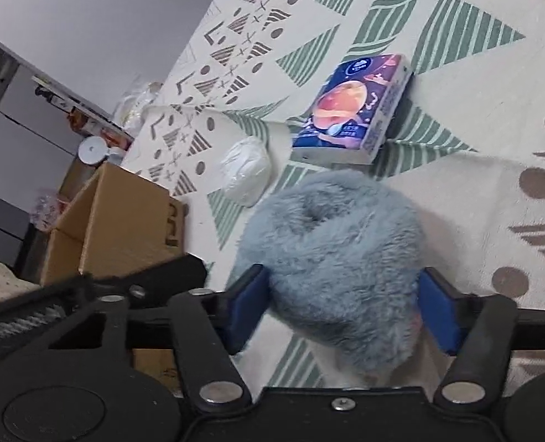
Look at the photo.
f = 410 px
How much more distant from the viewpoint is the point at (192,153) than the point at (429,367) in inches?
=> Approx. 10.4 inches.
Could you estimate how far the point at (139,9) is from the camera in inches?
=> Approx. 51.0 inches.
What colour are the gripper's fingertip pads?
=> Blue.
Depth to the fluffy blue-grey plush @ (332,252), please. Give it in inches.
=> Approx. 5.4 inches.
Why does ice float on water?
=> Ice is less dense than liquid water because water expands as it freezes.
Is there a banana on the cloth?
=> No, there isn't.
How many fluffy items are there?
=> One.
